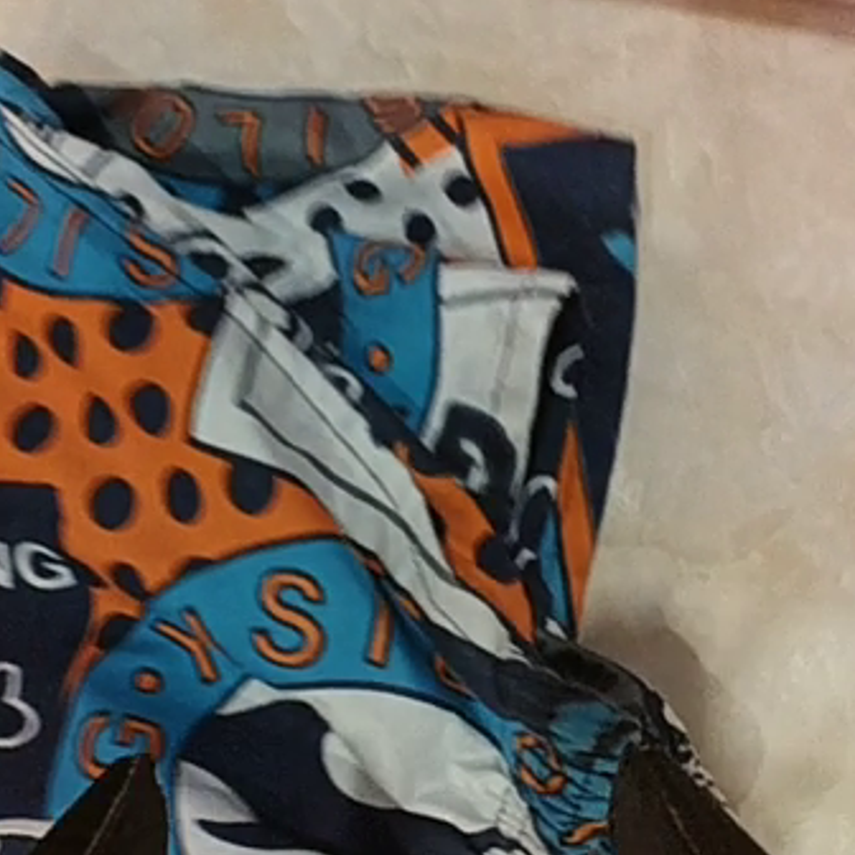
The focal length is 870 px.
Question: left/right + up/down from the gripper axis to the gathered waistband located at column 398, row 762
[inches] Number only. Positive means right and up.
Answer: 0.1, -2.5

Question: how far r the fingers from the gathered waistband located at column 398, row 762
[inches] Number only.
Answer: 3.3

